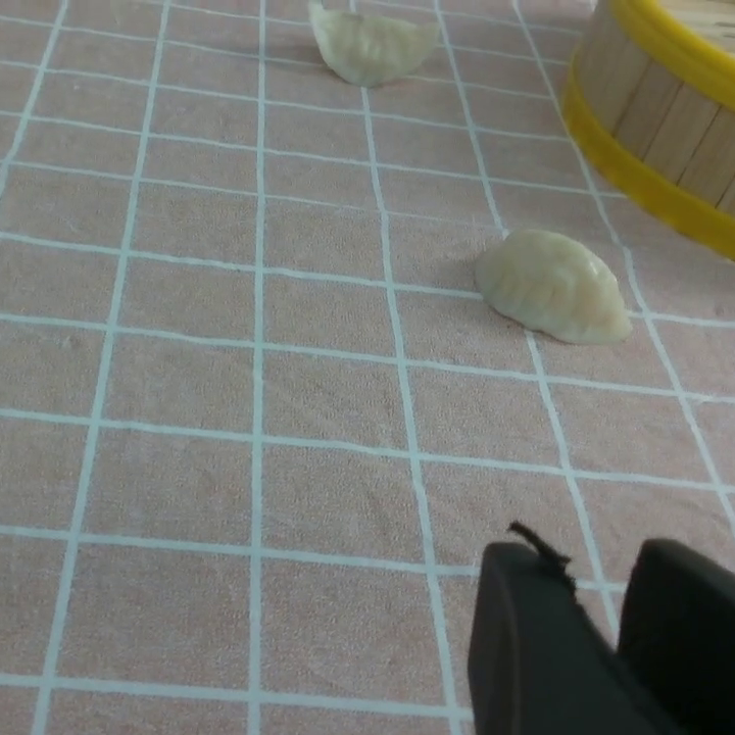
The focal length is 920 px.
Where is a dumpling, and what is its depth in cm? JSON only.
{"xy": [544, 282], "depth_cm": 32.2}
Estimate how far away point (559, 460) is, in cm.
28.2
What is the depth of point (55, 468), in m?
0.253
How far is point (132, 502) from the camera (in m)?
0.249
